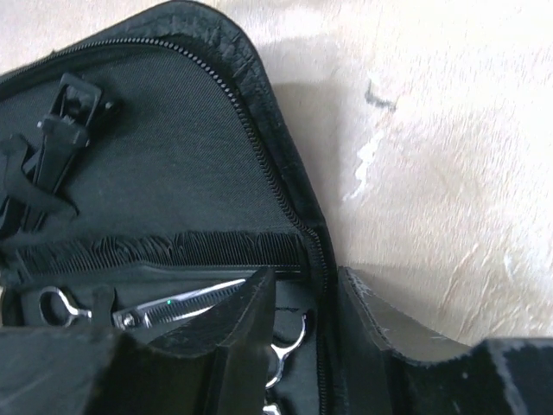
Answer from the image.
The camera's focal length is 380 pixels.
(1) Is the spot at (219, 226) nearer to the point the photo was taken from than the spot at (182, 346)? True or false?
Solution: False
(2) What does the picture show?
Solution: A black zippered case holding metal tools, including what look like scissors, lies on a pale, worn surface, with dark gripper fingers at the bottom edge.
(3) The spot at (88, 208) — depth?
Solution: Maybe 7.3 inches.
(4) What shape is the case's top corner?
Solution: It is rounded.
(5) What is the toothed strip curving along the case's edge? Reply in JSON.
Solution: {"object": "zipper"}
